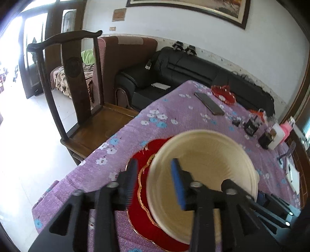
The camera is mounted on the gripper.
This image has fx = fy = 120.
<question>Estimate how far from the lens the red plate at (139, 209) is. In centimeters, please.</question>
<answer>It's roughly 13.2 centimeters from the lens.</answer>
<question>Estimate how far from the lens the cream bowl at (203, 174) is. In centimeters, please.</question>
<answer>It's roughly 14.1 centimeters from the lens.</answer>
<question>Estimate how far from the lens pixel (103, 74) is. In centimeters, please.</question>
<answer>It's roughly 102.3 centimeters from the lens.</answer>
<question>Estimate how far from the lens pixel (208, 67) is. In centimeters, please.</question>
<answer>It's roughly 122.1 centimeters from the lens.</answer>
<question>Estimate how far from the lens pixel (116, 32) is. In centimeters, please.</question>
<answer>It's roughly 158.8 centimeters from the lens.</answer>
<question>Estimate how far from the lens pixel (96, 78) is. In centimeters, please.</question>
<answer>It's roughly 108.0 centimeters from the lens.</answer>
